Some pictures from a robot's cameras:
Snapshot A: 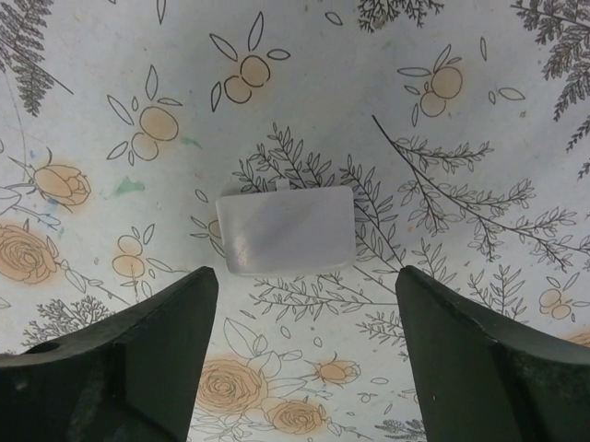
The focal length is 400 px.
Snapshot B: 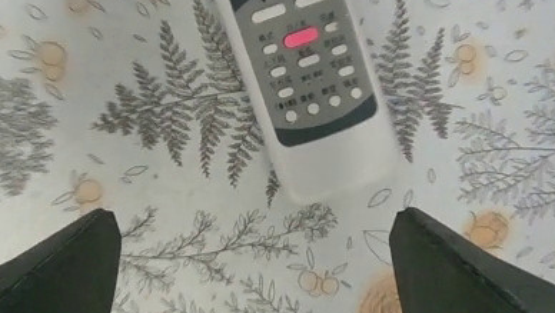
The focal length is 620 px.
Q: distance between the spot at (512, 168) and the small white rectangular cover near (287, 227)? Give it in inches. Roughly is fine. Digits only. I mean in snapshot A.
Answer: 3
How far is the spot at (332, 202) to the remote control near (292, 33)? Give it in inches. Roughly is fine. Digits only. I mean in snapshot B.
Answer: 3
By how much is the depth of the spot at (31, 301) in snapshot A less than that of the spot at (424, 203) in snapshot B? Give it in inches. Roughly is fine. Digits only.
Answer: 5
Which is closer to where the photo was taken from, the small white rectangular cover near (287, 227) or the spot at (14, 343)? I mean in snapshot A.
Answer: small white rectangular cover near (287, 227)
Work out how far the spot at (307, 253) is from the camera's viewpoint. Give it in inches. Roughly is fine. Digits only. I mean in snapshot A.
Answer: 6
